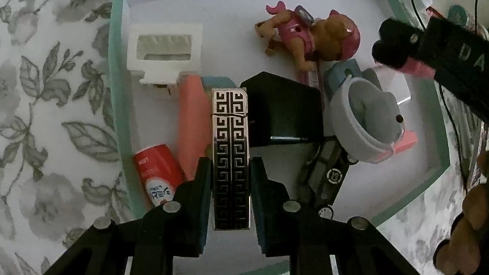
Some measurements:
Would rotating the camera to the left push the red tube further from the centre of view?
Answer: no
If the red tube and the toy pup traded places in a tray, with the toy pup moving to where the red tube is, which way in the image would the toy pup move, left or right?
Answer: left
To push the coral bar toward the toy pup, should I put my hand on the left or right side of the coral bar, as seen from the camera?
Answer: left
